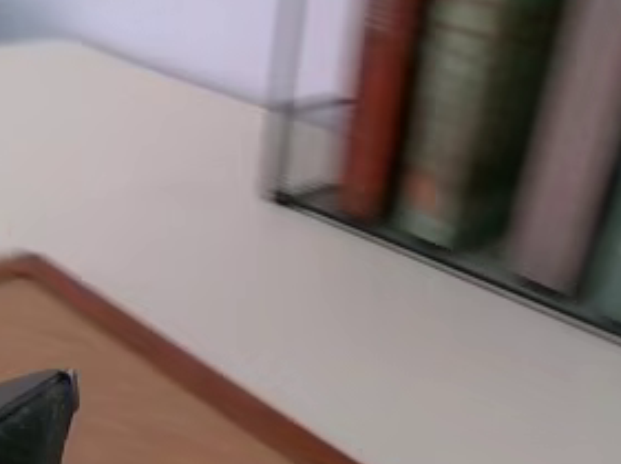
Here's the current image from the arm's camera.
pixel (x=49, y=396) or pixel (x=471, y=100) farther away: pixel (x=471, y=100)
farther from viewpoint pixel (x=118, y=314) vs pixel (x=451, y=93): pixel (x=451, y=93)
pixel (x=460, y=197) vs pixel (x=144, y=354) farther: pixel (x=460, y=197)
